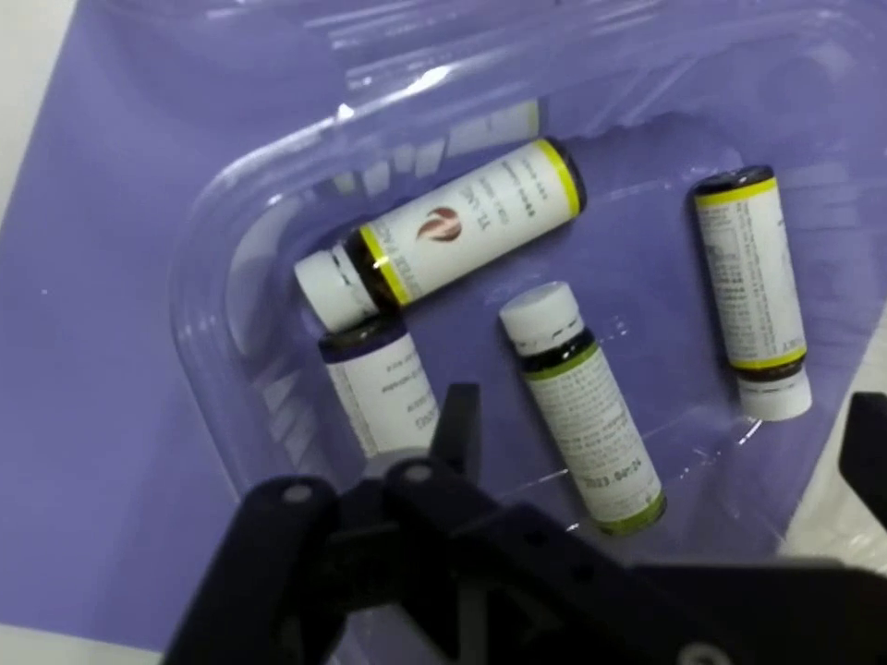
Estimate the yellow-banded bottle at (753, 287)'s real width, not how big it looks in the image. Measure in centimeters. 2.4 centimeters
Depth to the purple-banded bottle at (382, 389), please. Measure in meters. 0.181 meters
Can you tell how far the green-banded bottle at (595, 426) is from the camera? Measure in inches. 7.7 inches
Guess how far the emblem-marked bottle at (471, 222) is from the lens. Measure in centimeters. 18.0 centimeters
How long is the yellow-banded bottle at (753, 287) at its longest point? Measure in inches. 3.2 inches
